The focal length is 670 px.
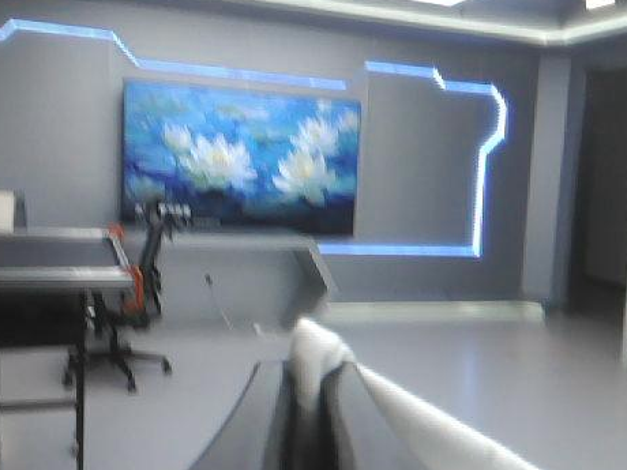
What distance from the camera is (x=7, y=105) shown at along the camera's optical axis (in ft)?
11.856

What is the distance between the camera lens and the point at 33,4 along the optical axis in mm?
3604

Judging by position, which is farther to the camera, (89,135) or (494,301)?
(494,301)

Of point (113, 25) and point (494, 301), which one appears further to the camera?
point (494, 301)

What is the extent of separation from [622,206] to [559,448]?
2.470 meters

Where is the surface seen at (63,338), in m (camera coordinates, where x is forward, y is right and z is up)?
(2.046, -0.759, -0.315)

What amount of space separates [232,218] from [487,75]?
199.9cm

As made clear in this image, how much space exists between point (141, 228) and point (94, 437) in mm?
1302

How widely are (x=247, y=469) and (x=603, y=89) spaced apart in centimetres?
534.9

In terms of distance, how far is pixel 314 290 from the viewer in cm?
439.9

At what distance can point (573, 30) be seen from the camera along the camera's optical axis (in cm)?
440.3

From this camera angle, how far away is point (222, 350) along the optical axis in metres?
4.172

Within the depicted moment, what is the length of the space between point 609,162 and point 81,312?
411.7 centimetres

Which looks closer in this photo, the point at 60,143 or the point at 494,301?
the point at 60,143

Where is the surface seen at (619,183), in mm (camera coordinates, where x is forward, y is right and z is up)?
(4871, 2179, 370)

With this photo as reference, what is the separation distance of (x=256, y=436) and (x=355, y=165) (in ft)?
13.886

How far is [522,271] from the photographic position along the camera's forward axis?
4906 millimetres

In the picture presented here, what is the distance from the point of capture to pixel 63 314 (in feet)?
6.685

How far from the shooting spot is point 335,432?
91mm

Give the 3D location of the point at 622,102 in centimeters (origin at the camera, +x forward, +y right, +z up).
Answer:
(478.4, 215.8, 92.7)

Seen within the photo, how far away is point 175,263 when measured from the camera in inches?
167.09
